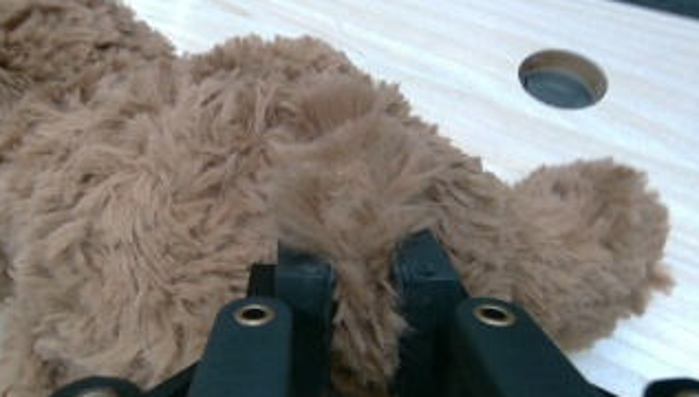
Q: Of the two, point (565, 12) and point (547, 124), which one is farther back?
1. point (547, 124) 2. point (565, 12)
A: 2
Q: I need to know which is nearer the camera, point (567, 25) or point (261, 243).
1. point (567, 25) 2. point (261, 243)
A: 2
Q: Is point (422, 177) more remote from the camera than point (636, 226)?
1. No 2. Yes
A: 1
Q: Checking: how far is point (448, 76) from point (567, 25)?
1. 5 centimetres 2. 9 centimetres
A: 2
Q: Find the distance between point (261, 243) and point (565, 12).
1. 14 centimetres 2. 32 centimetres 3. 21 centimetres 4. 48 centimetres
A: 2
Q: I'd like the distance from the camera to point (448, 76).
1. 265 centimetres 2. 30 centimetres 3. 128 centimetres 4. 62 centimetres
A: 2
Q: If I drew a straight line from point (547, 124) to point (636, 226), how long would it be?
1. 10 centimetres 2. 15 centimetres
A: 2
